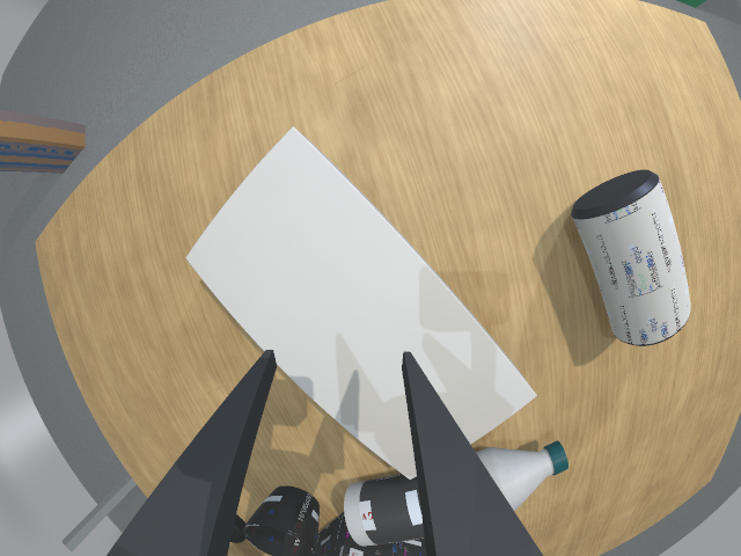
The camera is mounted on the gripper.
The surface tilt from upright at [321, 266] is 90°.
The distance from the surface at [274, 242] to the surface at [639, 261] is 22.8 cm.
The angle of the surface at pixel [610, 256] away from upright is 22°.
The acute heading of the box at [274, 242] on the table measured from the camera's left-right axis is 47°.
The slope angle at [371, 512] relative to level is 53°.
